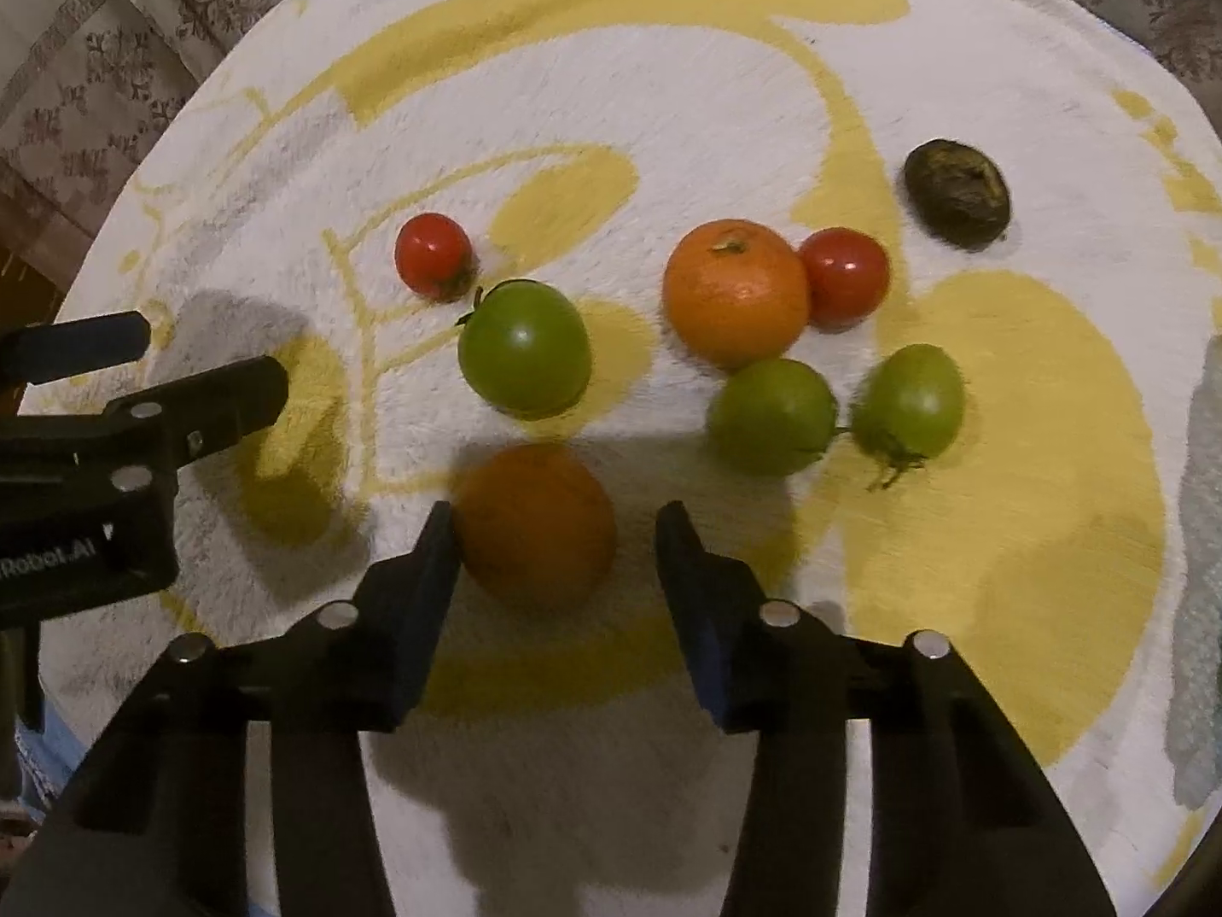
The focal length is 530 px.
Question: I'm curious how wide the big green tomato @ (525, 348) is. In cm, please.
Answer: 3.4

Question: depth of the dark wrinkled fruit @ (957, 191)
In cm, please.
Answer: 11.9

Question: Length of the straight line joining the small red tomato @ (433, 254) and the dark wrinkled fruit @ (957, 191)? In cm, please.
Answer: 16.6

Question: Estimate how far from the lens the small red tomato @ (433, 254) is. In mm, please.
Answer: 153

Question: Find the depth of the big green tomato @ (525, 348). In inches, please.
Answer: 5.0

